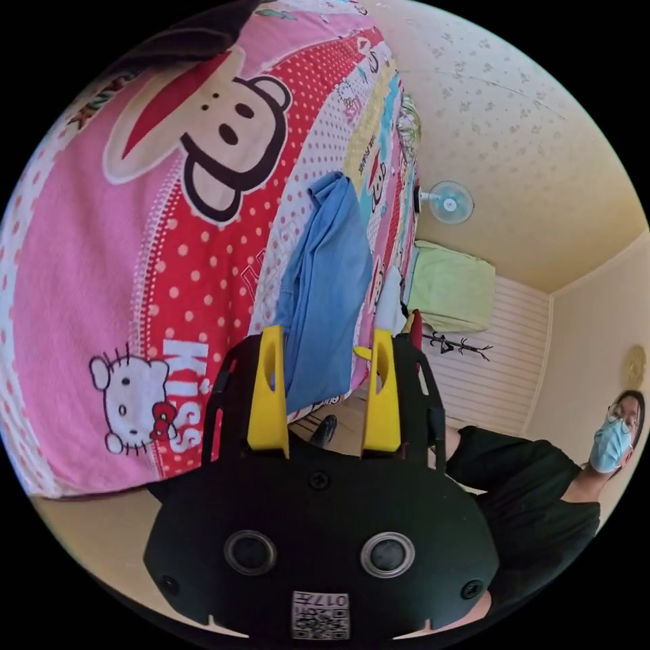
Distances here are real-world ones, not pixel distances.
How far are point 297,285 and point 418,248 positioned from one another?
2191mm

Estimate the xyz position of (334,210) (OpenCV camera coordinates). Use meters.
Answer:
(0.005, -0.155, 0.217)

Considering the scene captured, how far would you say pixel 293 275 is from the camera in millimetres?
210

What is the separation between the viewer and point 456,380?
192.1 centimetres

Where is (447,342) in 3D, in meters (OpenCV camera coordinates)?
(1.357, 0.137, 1.960)

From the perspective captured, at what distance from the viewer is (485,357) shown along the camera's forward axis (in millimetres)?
1805

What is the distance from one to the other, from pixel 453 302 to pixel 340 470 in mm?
2249

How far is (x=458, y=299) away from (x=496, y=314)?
0.623 meters

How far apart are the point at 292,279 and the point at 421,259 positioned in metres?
2.142

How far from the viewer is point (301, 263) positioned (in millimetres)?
215

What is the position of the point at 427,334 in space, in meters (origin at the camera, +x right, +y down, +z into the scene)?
(1.145, 0.035, 2.066)

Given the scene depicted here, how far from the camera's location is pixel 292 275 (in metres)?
0.209

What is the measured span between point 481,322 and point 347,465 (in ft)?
7.820

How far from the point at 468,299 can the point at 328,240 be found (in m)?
2.182

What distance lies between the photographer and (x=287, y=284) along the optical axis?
0.204 metres

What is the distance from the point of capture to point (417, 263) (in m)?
1.929

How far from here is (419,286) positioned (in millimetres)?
1923

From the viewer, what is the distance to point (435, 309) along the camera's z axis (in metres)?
1.874
